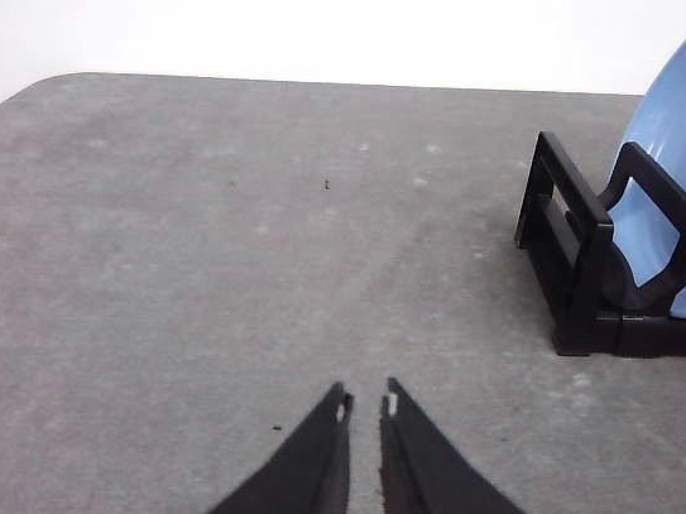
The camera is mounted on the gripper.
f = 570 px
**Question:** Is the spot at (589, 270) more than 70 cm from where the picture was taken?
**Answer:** no

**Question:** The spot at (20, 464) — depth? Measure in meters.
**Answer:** 0.242 m

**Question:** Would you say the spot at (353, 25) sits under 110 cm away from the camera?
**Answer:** yes

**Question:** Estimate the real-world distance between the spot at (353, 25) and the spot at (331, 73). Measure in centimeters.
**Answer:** 6.1 cm

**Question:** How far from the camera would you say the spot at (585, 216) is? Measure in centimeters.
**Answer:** 27.5 cm

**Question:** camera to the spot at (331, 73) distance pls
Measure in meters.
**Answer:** 0.702 m

